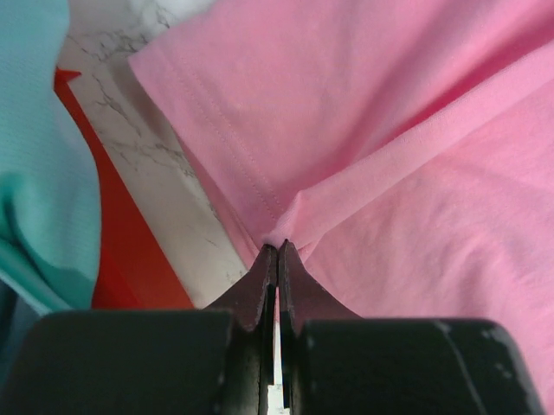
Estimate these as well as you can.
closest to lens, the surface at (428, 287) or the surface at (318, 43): the surface at (318, 43)
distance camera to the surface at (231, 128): 17.5 centimetres
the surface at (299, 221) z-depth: 17.1 centimetres
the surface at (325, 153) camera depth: 17.8 centimetres
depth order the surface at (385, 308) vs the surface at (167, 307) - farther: the surface at (385, 308)
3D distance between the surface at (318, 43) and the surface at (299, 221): 8.7 centimetres
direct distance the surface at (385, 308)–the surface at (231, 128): 14.0 centimetres
